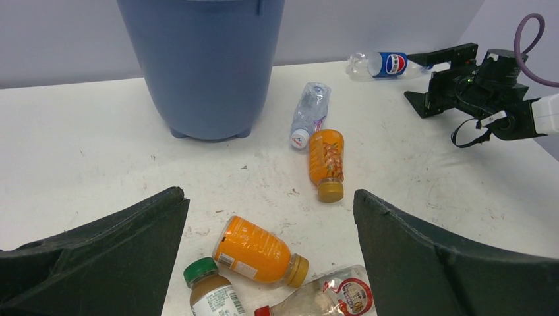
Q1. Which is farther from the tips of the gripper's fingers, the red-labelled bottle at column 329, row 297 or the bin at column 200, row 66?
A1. The bin.

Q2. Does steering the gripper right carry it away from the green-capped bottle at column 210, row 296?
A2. Yes.

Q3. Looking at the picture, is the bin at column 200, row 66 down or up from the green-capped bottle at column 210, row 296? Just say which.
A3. Up.

